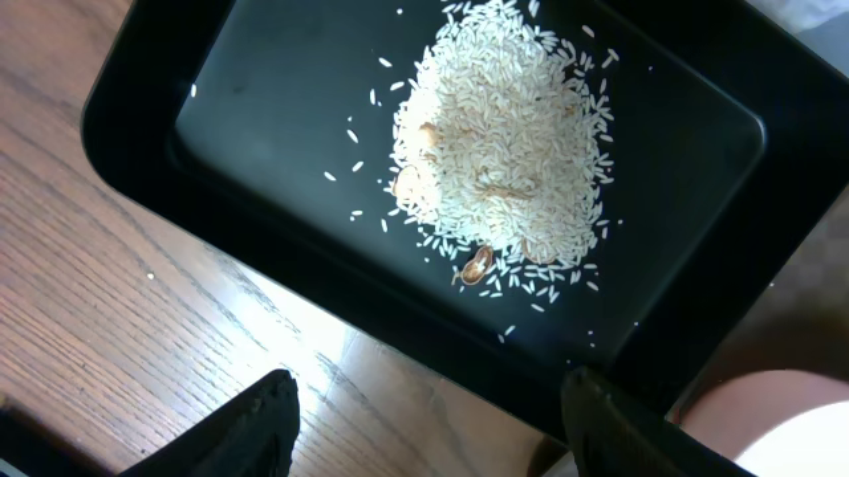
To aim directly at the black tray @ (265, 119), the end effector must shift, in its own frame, up.
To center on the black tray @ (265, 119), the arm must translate left.
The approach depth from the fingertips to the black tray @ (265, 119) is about 13 centimetres.
